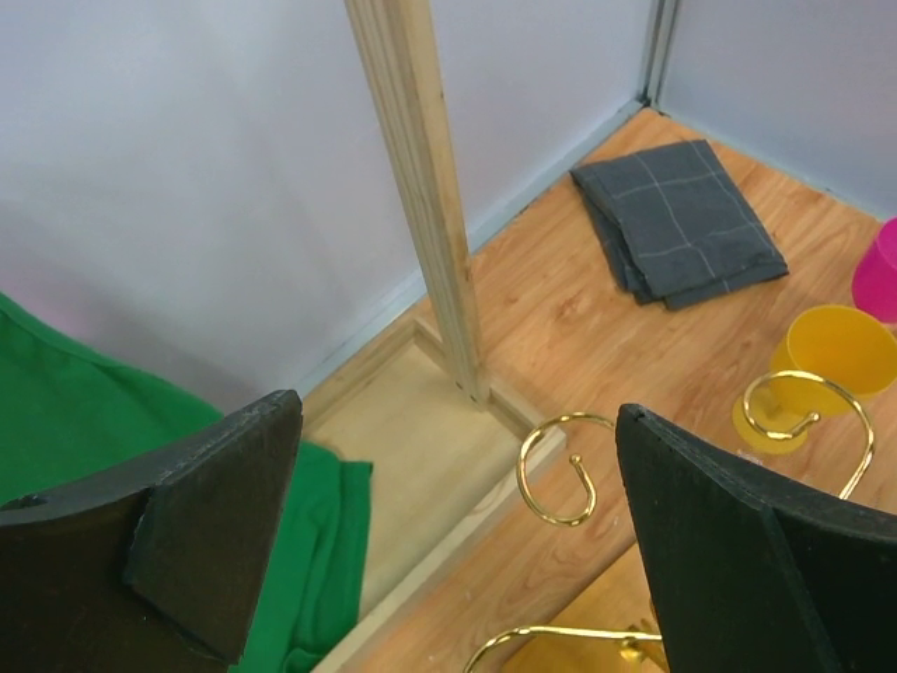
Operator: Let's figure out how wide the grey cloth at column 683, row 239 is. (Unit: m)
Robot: 0.197 m
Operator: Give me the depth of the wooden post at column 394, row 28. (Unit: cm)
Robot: 24.3 cm
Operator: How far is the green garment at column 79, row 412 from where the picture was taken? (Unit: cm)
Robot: 34.5 cm
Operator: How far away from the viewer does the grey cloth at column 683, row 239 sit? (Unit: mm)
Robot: 679 mm
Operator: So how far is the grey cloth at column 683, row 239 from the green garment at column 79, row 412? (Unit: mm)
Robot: 644 mm
